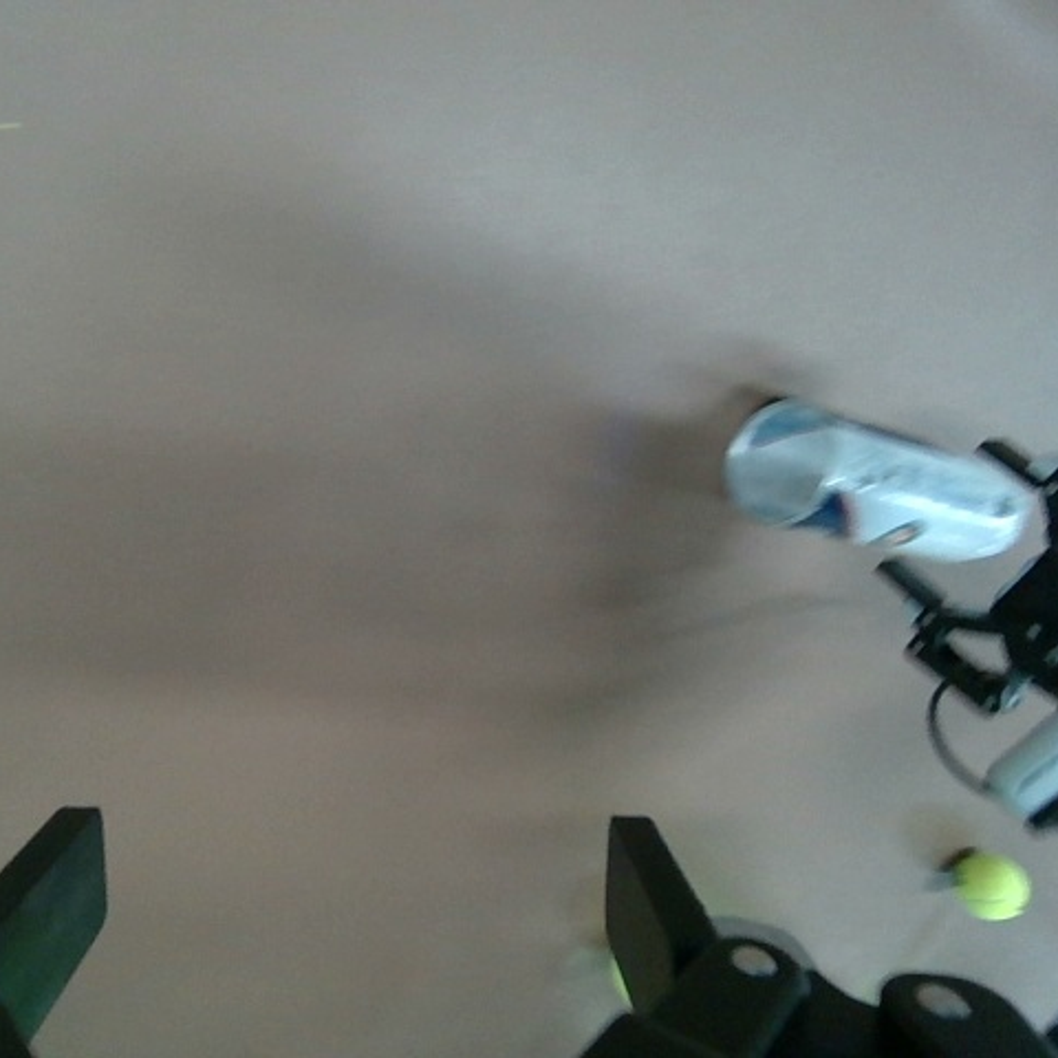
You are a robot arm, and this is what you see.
Q1. From this vantage point, how far off is the tennis can at pixel x=880, y=490? Answer in a sentence.
A1. In camera coordinates, the tennis can at pixel x=880, y=490 has a depth of 48.1 cm.

Q2. Width of the tennis can at pixel x=880, y=490 please. Answer in a sentence.
A2. A gripper closing on the tennis can at pixel x=880, y=490 needs an opening of about 6.6 cm.

